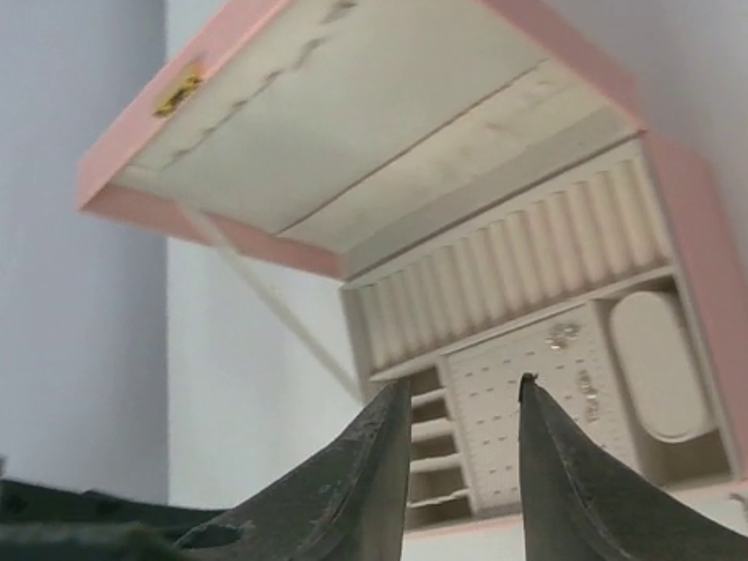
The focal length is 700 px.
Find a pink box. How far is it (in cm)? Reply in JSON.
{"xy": [391, 124], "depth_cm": 34.2}
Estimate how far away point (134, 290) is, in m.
0.796
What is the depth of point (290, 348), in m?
0.633
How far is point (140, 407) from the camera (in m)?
0.807
